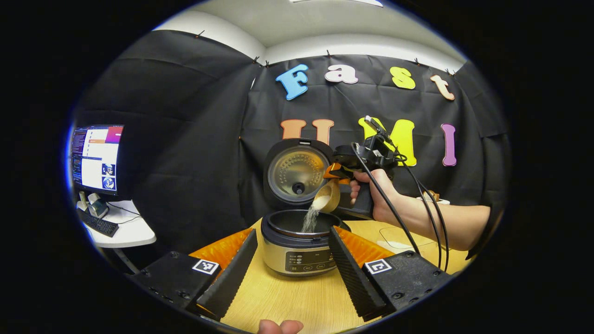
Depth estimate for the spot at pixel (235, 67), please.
760 mm.
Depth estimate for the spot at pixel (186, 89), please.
524 mm.
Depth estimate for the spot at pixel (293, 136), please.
837 mm.
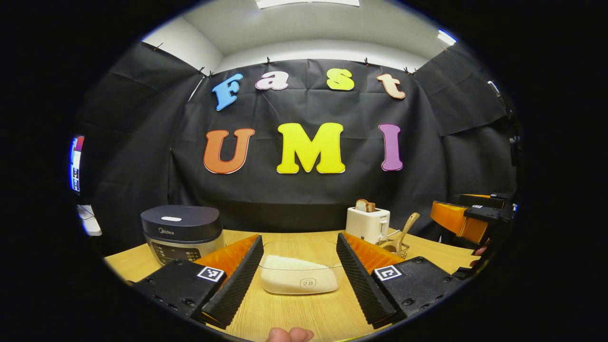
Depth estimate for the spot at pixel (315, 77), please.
783 mm.
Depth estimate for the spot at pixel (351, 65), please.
761 mm.
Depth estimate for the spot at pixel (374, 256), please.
92 mm.
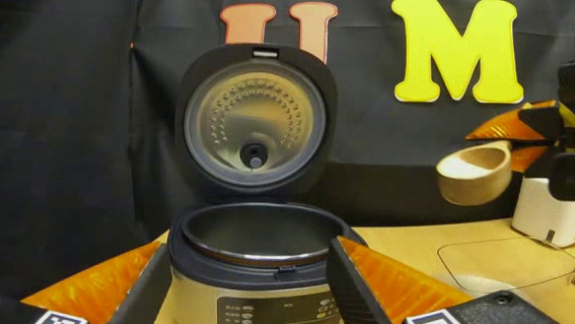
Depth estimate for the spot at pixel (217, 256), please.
278 mm.
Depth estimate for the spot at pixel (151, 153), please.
845 mm.
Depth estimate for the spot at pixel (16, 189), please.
575 mm.
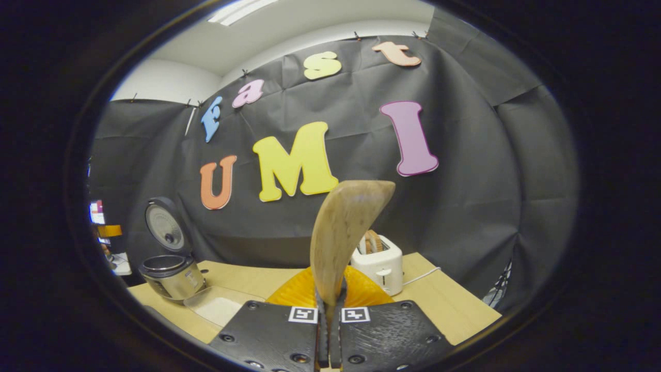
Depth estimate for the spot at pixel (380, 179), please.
540 mm.
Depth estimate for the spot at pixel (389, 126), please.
510 mm.
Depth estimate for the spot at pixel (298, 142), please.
626 mm.
